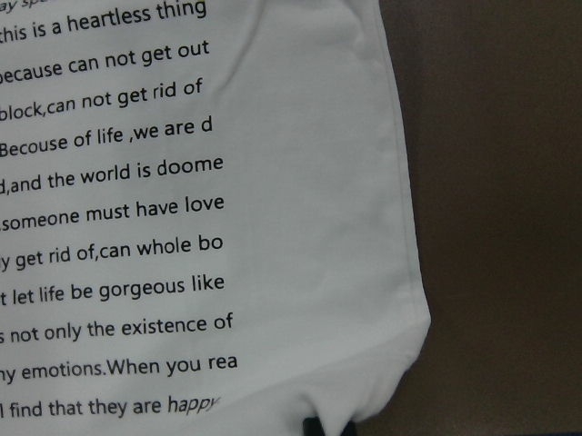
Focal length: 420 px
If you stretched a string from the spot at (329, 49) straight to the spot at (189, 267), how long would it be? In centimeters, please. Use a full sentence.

The distance of the spot at (329, 49) from the spot at (189, 267) is about 14.4 cm.

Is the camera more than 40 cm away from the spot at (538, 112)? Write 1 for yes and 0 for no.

0

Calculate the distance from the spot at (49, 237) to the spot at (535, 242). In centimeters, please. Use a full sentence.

Between the spot at (49, 237) and the spot at (535, 242), the distance is 27.1 cm.

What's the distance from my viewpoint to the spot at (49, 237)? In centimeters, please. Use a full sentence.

In this image, the depth of the spot at (49, 237) is roughly 24.8 cm.

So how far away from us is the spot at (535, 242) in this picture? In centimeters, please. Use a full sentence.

The spot at (535, 242) sits 21.9 cm from the camera.

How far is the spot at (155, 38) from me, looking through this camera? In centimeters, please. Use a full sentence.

The camera is separated from the spot at (155, 38) by 24.3 cm.

